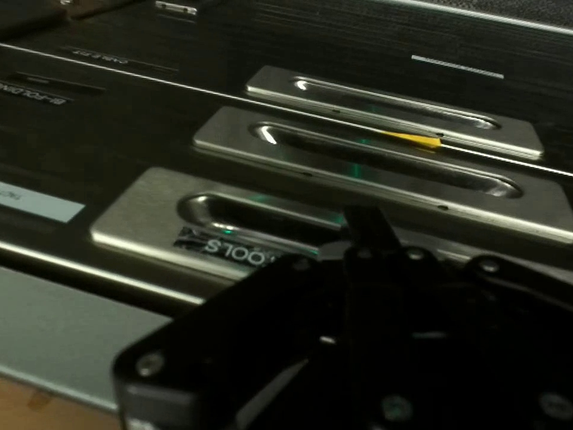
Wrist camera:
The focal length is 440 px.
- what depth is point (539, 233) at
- 209 mm.
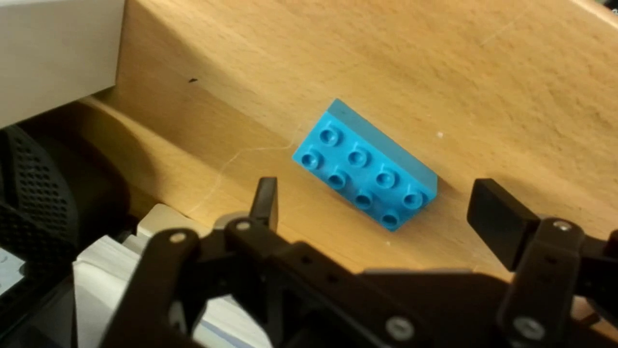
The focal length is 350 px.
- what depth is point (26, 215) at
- 220 mm.
